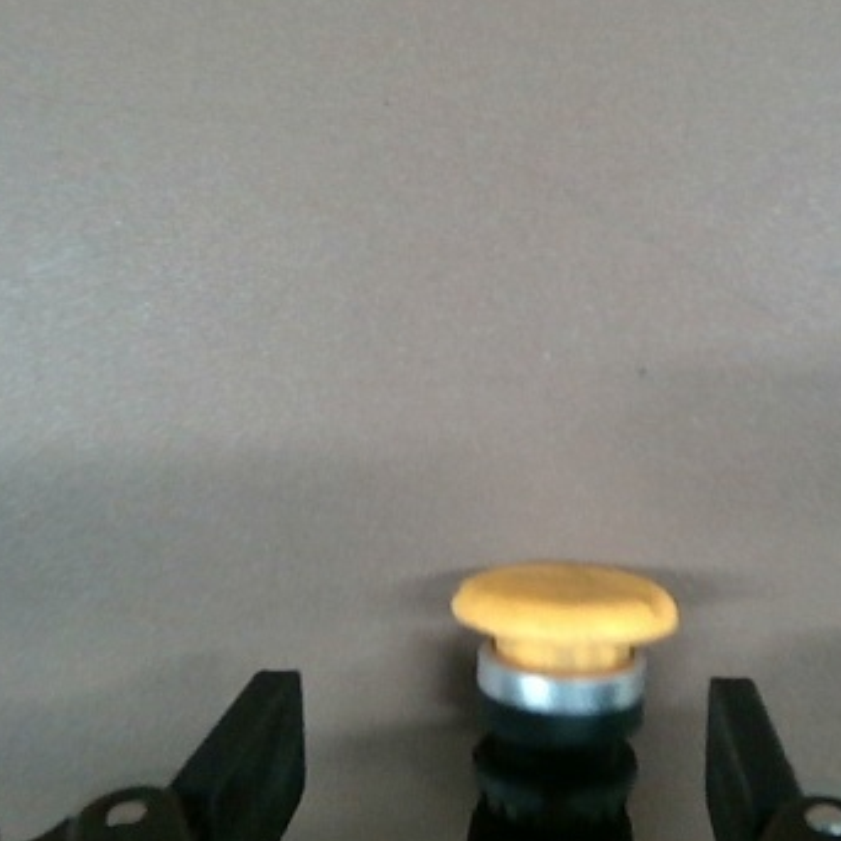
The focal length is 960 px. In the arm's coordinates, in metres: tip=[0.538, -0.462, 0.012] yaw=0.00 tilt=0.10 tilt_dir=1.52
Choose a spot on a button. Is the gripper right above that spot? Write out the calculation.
Button: at (564, 704)
Spot straight below the gripper: (503, 752)
Gap right in the image ~ 0.011 m
Gap up in the image ~ 0.012 m
Image right, in the arm's axes = (cos(yaw), sin(yaw)) = (cos(0.00), sin(0.00)) = (1.000, 0.000)
Image up, in the arm's axes = (-sin(yaw), cos(yaw)) = (0.000, 1.000)
Move = gap right * image right + gap up * image up = 0.011 * (1.000, 0.000) + 0.012 * (0.000, 1.000) = (0.011, 0.012) m
Goal = tip + move = (0.538, -0.462) + (0.011, 0.012) = (0.549, -0.450) m
Length of the move = sqrt(0.011**2 + 0.012**2) = 0.016 m
Lined up (within 0.02 m)? 0.016 < 0.02, so yes
